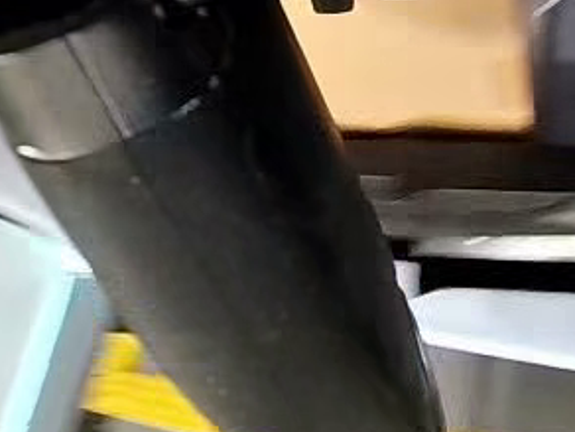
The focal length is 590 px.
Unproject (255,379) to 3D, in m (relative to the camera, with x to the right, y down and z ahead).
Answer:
(-0.003, 0.018, 0.071)

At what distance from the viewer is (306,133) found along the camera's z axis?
0.202 ft

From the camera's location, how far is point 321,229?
0.065 metres

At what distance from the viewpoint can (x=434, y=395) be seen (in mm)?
86

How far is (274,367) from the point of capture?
0.230 ft

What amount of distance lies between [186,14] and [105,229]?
23 millimetres

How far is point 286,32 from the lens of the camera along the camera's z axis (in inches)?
2.34

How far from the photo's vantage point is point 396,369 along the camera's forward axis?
0.077 metres

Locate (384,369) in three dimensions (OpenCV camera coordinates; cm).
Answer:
(1.2, 1.9, 7.6)

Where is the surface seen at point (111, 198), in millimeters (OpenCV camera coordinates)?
(-16, -2, 57)

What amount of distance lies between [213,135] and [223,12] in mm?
11

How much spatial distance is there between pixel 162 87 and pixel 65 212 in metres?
0.018

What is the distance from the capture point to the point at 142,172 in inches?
2.18

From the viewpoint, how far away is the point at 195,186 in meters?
0.057

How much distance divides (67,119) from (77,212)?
0.011 m

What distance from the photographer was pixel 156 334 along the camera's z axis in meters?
0.070
